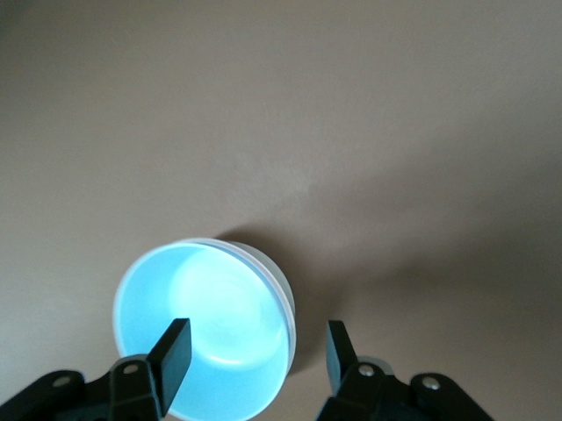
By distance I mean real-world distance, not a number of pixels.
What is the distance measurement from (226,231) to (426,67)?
0.603 feet

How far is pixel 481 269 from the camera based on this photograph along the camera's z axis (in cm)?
22.4

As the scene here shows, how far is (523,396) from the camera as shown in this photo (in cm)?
22.6

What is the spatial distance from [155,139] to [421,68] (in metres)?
0.207

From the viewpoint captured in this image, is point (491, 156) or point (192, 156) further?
point (192, 156)

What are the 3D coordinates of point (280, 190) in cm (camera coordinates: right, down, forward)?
(-0.2, -1.6, 25.5)

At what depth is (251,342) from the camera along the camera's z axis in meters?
0.252

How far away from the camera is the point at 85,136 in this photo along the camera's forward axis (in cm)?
29.6

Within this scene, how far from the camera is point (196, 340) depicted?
26.3cm

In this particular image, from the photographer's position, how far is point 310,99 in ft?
0.796

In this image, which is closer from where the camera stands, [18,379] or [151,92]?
[151,92]

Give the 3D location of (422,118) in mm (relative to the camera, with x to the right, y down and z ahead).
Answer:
(93, -62, 225)

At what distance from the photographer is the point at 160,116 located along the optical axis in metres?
0.275

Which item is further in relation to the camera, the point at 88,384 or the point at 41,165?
the point at 41,165

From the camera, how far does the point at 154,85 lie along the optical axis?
0.899ft

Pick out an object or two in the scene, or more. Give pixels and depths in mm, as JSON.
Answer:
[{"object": "blue bowl", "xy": [206, 329], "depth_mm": 261}]

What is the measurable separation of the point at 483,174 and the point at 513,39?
0.084 m

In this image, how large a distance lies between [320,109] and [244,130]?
0.059 meters
